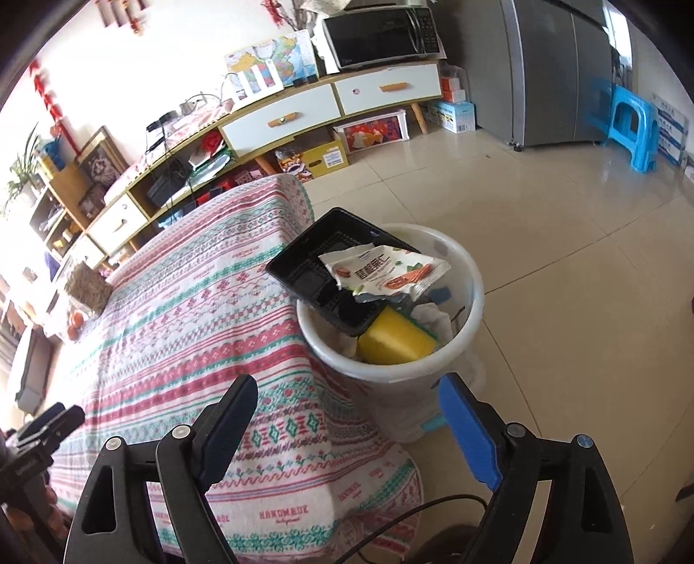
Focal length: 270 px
Tell me if the surface at <229, 511> is farther away than the surface at <155, 321>. Answer: no
What's the distance from my viewpoint to the surface at <400, 433>? A rough figure will do. Tell me briefly. Answer: 34 centimeters or so.
Distance of the surface at <400, 433> relative to the surface at <407, 109>? A rough figure will do. Tell me briefly. Answer: Around 131 centimeters.
Estimate depth: the surface at <505, 277>. A rough figure will do. Answer in a sentence. Answer: The depth is 57 centimeters.
